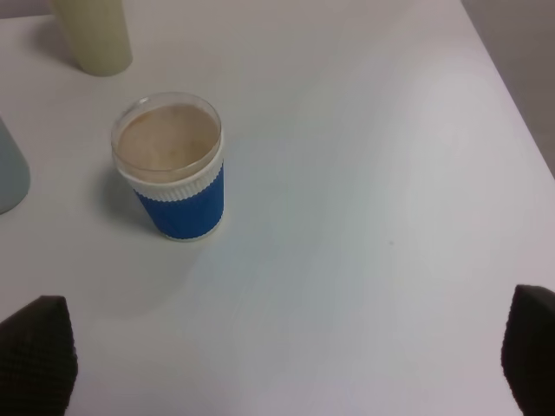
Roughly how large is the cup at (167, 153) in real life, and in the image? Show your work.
True span: about 10.5 cm
Edge pixels: (167, 93), (167, 236)
Span in the image = 236 - 93 = 143 px
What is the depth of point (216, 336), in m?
0.352
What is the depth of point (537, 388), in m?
0.108
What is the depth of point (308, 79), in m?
0.515
